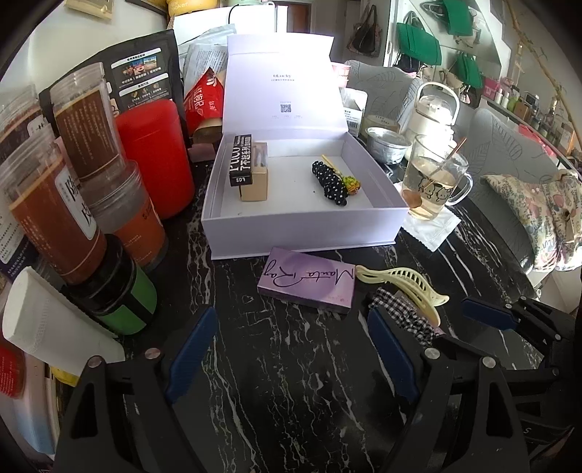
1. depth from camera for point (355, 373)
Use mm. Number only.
166
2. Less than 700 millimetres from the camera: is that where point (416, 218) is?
yes
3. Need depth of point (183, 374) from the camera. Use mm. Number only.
68
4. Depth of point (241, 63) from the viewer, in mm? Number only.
338
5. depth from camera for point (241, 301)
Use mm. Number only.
210
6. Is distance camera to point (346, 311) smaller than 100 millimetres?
no
